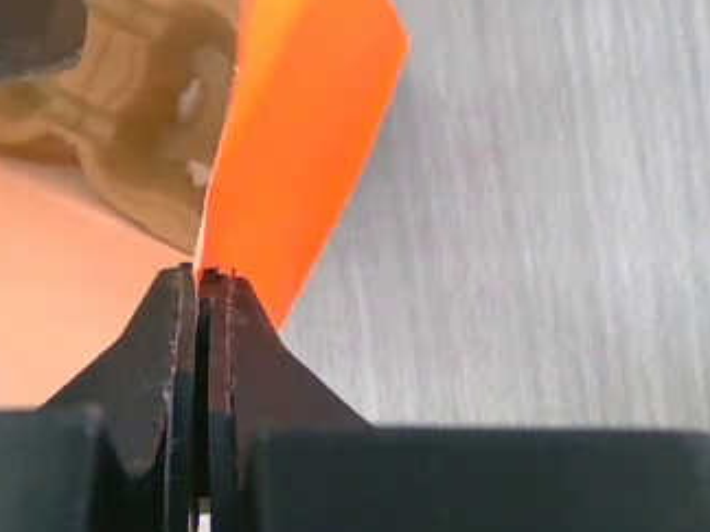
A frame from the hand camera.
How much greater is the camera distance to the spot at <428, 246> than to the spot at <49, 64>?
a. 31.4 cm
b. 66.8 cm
a. 31.4 cm
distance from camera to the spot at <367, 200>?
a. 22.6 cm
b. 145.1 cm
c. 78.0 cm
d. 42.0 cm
d. 42.0 cm
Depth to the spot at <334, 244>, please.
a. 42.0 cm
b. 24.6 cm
a. 42.0 cm
